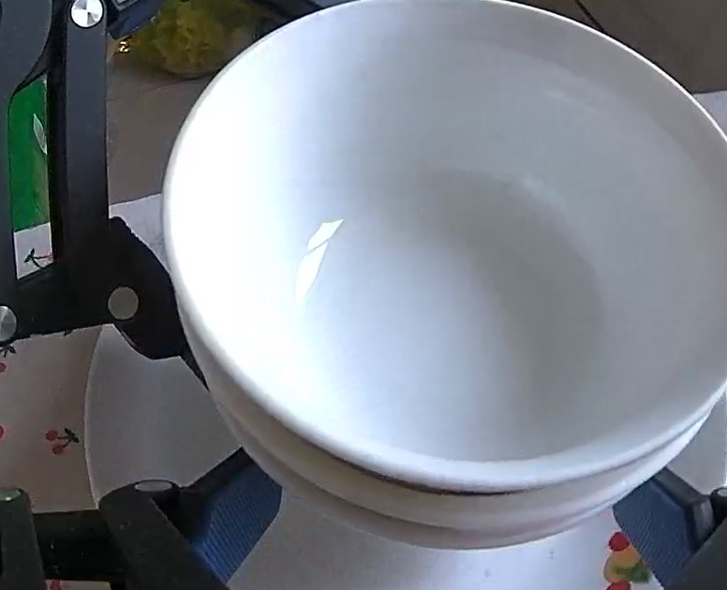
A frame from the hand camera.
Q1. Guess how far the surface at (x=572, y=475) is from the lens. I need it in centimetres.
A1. 8.2 cm

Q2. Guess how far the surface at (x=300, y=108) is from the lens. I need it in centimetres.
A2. 13.8 cm

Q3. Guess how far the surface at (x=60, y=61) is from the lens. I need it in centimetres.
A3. 12.9 cm

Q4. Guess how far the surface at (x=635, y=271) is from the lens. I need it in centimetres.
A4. 12.8 cm

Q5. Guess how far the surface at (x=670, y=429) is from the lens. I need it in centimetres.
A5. 8.5 cm

